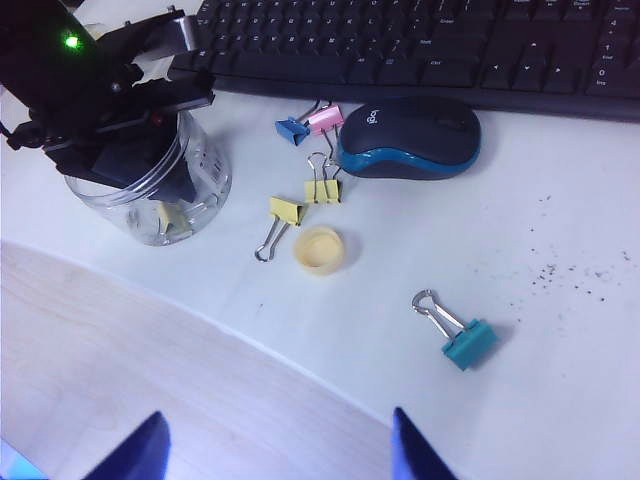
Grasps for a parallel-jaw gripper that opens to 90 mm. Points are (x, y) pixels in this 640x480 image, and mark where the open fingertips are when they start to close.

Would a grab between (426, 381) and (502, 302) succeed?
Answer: Yes

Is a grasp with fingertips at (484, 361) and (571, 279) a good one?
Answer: No

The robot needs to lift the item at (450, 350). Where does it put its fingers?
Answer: [[444, 394], [493, 300]]

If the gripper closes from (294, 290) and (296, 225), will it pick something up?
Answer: No

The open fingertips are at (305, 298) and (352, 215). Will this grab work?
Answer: Yes

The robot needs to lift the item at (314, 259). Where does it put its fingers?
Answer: [[288, 276], [354, 229]]

